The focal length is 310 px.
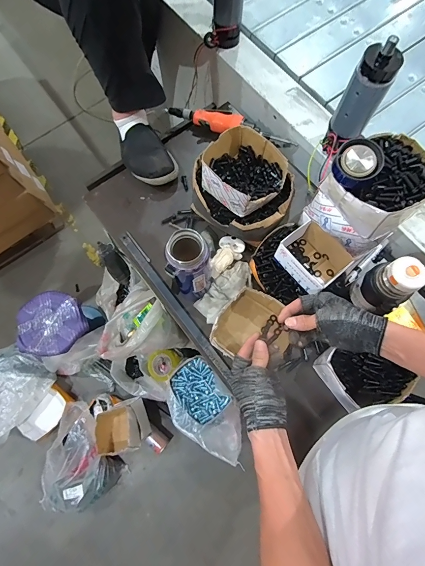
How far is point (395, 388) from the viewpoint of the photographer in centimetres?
58.6

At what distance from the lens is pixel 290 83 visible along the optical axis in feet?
2.586

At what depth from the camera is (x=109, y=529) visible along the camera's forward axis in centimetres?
111.2

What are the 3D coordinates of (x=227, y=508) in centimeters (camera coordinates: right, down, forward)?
(5.3, 82.8, 113.5)

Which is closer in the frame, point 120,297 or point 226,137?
point 226,137

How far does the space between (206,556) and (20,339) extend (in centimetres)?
100.4

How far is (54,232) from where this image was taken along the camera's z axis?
4.694 ft

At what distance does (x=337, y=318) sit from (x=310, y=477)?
24.6 centimetres

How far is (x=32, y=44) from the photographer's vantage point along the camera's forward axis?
1.767 meters

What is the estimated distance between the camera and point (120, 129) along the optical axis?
0.803 metres

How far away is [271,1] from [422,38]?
0.425 meters

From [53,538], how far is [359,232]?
1.414 metres

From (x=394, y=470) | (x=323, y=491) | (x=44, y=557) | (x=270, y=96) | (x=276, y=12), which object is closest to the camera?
(x=394, y=470)

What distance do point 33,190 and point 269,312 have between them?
1.062 meters

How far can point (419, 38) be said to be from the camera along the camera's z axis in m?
0.839

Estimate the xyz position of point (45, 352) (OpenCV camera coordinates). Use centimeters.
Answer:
(-55.6, 23.2, 103.1)

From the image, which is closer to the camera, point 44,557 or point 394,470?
point 394,470

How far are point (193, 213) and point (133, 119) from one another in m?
0.279

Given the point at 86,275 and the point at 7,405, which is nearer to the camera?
the point at 7,405

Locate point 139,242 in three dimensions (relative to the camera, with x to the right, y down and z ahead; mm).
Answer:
(-175, -97, 747)

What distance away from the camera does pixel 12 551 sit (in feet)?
3.558

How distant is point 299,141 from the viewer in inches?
30.37

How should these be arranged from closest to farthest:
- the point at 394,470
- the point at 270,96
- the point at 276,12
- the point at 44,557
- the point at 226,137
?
the point at 394,470, the point at 226,137, the point at 270,96, the point at 276,12, the point at 44,557
